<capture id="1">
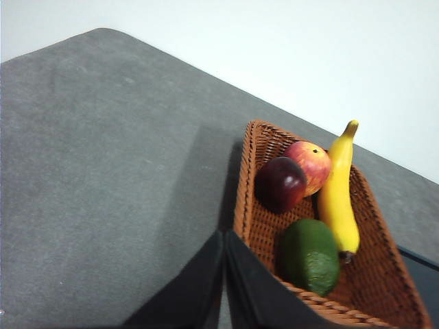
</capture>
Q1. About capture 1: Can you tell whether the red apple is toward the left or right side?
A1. right

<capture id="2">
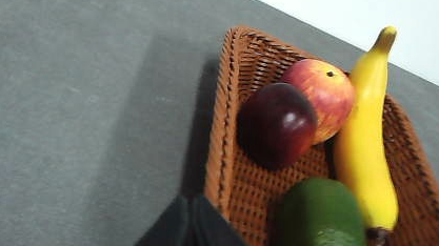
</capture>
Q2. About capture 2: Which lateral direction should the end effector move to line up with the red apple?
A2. right

